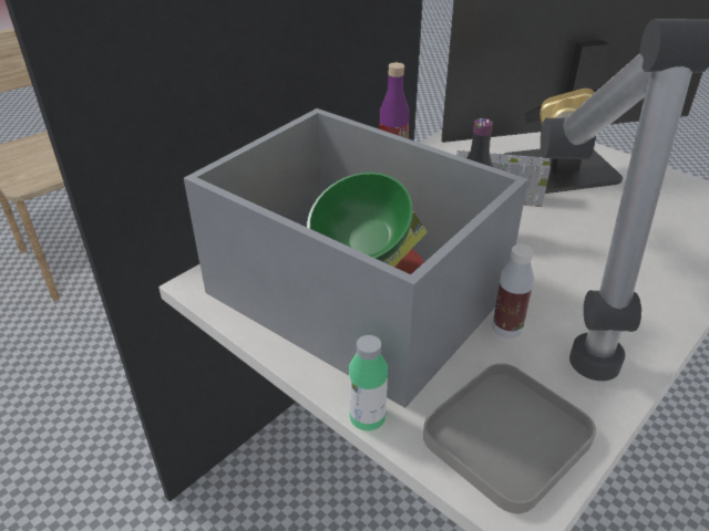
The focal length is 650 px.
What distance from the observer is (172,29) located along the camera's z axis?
1157mm

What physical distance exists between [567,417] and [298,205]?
58.3 cm

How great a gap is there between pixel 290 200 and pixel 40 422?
130.8 centimetres

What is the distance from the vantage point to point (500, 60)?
1204mm

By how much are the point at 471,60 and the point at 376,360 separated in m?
0.664

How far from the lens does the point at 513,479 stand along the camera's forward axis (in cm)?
79.2

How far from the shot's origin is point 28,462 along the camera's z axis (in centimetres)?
184.4

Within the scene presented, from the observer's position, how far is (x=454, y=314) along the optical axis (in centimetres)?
90.1

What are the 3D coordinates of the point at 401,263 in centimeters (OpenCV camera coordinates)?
(7.8, -0.3, 107.1)

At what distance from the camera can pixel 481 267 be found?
36.01 inches

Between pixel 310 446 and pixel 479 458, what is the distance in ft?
3.753

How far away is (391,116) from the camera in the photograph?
129.0 cm

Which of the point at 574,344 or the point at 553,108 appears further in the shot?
the point at 553,108

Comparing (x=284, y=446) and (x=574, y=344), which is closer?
(x=574, y=344)

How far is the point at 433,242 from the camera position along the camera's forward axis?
1096 millimetres

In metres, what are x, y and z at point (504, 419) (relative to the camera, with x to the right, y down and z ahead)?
(0.201, 0.206, 0.864)

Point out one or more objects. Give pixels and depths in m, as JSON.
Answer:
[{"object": "bottle", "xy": [514, 293], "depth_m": 0.935}, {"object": "tray", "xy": [509, 436], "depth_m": 0.842}, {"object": "monitor", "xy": [545, 63], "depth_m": 1.229}]

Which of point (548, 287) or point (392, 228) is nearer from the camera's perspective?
point (392, 228)
